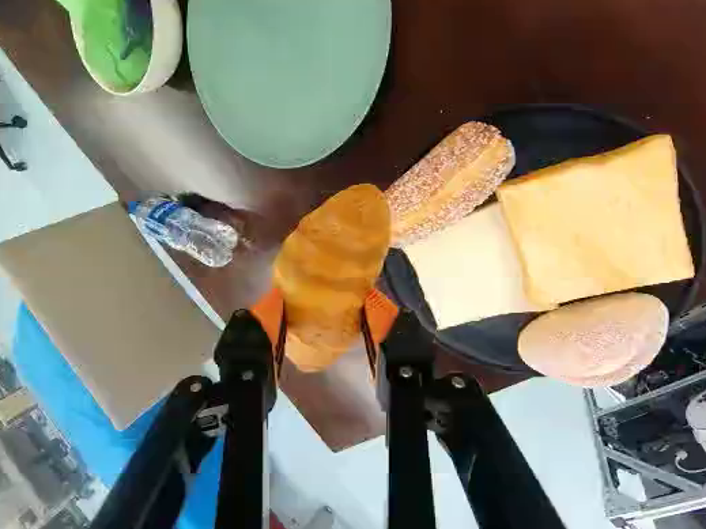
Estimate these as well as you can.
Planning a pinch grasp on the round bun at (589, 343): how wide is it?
~67 mm
